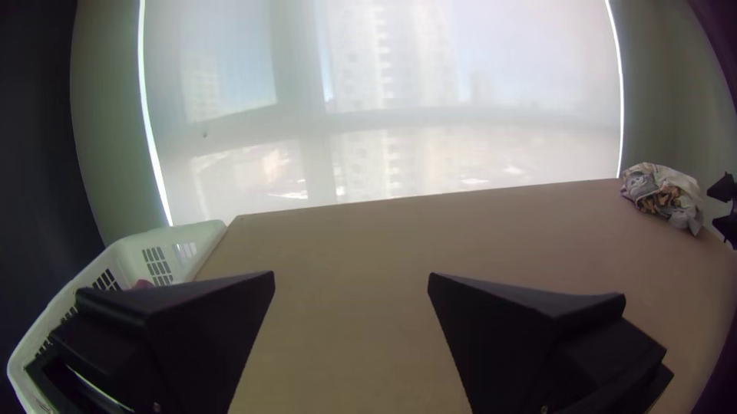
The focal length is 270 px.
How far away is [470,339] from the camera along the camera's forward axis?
0.237 ft

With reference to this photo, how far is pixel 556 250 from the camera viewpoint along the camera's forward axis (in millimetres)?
299

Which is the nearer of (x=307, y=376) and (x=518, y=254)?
(x=307, y=376)

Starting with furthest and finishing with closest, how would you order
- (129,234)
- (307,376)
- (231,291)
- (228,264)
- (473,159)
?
(129,234)
(473,159)
(228,264)
(307,376)
(231,291)

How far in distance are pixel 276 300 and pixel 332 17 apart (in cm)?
69.8

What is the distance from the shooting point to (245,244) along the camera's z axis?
0.434 metres

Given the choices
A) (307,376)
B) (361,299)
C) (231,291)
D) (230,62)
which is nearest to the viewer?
(231,291)

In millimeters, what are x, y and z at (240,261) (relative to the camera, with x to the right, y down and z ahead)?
(-170, 78, 384)

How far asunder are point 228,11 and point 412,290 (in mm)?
845

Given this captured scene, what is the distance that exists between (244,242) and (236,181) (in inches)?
14.93

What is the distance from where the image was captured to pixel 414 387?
172 mm

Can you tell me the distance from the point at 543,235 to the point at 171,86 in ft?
3.372

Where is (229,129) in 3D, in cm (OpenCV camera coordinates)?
(-35.2, -24.1, 69.4)

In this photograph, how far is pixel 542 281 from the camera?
25.1cm

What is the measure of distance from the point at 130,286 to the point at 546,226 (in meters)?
0.971

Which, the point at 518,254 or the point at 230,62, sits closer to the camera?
the point at 518,254

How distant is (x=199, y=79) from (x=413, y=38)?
635 millimetres

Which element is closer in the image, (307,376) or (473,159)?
(307,376)

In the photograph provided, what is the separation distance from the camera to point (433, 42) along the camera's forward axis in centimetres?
60.3

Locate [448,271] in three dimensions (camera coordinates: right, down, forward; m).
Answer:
(0.123, 0.075, 0.308)

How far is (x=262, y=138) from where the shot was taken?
0.708m

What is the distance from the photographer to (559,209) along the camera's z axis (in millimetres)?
412

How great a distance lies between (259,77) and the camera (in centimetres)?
63.9
